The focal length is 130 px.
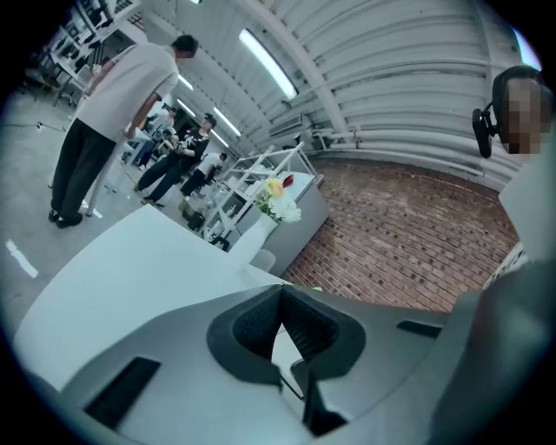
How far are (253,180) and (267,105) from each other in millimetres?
1906

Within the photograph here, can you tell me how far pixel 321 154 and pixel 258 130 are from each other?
2.30 meters

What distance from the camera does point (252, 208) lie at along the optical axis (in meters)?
1.44

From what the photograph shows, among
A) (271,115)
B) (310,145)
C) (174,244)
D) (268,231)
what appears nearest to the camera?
(174,244)

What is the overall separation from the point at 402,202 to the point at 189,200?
3.13m

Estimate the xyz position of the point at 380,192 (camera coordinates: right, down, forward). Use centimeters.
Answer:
(112.4, -31.3, 125.1)

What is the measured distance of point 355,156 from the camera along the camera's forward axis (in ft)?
5.82

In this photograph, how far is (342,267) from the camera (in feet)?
3.68

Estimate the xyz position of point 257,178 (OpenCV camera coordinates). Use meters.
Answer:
(-0.372, -0.671, 2.036)

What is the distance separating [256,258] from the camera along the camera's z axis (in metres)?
0.94

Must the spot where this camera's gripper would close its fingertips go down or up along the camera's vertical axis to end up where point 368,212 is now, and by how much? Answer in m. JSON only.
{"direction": "up", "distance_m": 0.136}

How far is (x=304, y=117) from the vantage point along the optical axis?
1944 millimetres

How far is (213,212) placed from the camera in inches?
86.57

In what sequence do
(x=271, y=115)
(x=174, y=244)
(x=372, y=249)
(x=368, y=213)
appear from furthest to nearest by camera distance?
(x=271, y=115)
(x=368, y=213)
(x=372, y=249)
(x=174, y=244)

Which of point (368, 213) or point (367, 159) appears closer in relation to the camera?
point (368, 213)

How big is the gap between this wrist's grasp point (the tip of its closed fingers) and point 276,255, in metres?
1.16

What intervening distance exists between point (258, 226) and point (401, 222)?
1.30 meters

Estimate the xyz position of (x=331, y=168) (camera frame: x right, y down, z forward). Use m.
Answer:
(0.824, -0.851, 1.981)

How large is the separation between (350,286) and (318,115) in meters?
2.60

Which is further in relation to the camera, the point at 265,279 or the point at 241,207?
the point at 241,207

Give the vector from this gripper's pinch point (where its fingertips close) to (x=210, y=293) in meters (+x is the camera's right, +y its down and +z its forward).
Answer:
(-0.178, 0.124, 0.163)

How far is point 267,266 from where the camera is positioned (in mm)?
824

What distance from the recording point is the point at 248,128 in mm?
3623

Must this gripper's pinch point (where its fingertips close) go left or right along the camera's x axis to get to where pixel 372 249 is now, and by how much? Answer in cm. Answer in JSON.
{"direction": "right", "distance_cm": 82.0}

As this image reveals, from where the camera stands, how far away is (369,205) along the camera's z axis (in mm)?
1265

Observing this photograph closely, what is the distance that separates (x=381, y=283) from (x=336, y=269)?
415 mm

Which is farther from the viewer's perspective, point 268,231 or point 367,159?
point 367,159
